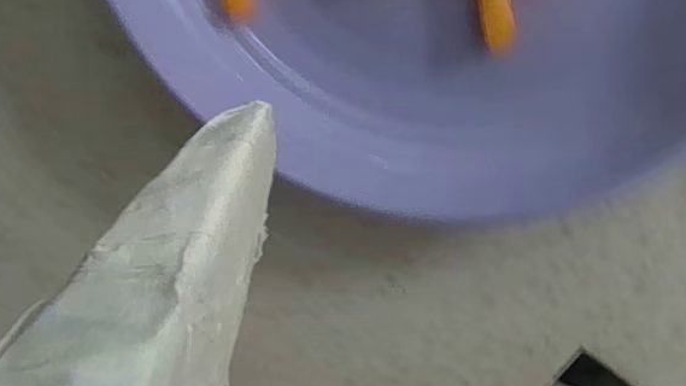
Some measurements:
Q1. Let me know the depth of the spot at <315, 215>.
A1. About 237 millimeters

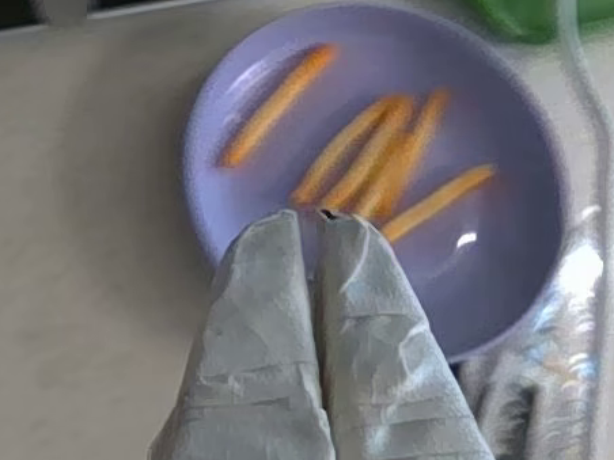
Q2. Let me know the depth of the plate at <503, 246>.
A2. About 460 millimeters

